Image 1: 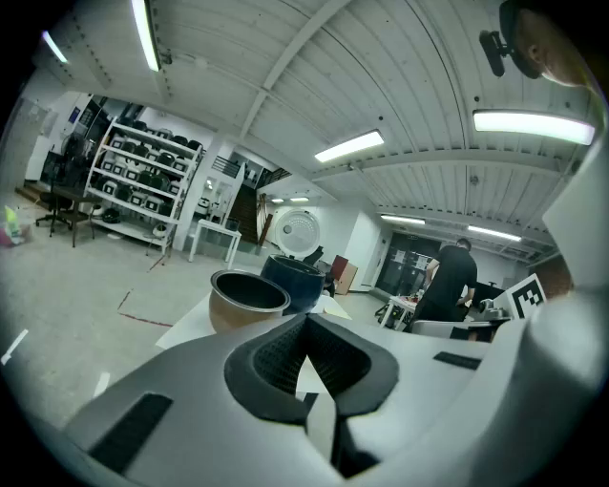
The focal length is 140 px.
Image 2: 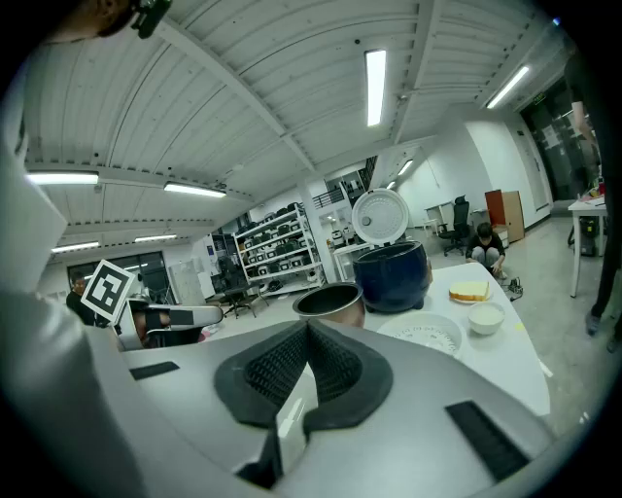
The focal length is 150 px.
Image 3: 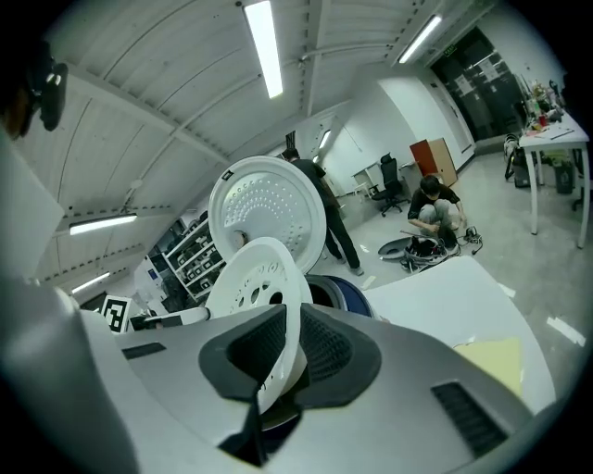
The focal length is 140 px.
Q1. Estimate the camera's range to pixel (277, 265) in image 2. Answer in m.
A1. around 3.53 metres

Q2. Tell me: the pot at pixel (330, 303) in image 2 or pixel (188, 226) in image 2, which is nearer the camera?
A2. the pot at pixel (330, 303) in image 2

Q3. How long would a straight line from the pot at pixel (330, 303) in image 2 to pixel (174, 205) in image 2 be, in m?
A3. around 4.04 metres

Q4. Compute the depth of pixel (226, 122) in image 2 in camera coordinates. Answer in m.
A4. around 1.41 metres

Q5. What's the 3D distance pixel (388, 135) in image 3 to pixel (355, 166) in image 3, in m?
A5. around 1.70 metres

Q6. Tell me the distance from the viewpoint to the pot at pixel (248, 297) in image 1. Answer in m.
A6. around 0.47 metres

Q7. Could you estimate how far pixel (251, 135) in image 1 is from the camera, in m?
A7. around 2.66 metres

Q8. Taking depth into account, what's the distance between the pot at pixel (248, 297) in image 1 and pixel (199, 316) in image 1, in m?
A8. around 0.17 metres

